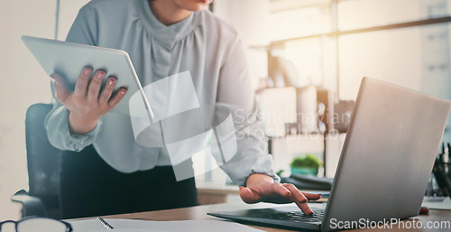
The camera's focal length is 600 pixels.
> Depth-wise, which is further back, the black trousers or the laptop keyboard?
black trousers
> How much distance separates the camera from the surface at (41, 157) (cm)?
200
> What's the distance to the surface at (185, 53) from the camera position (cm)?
178
